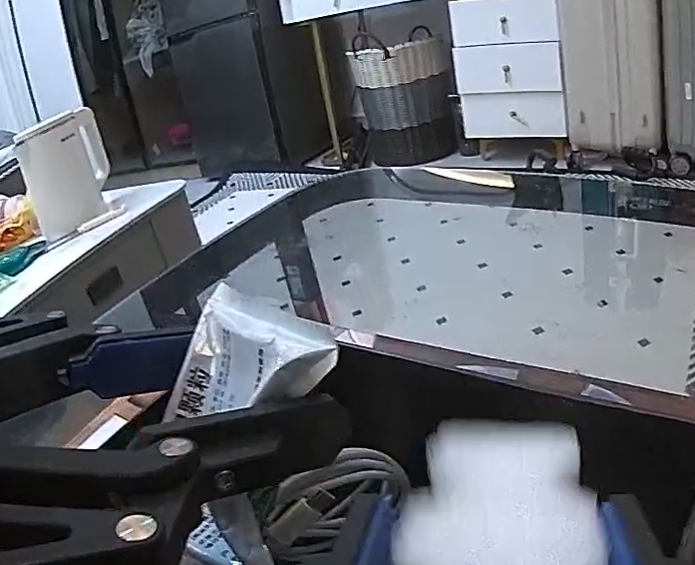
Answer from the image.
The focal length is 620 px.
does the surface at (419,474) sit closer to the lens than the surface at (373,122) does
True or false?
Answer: true
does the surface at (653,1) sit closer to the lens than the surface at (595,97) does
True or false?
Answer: true
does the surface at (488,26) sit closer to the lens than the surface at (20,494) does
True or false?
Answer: false
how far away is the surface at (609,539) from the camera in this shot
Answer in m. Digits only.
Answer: 0.09
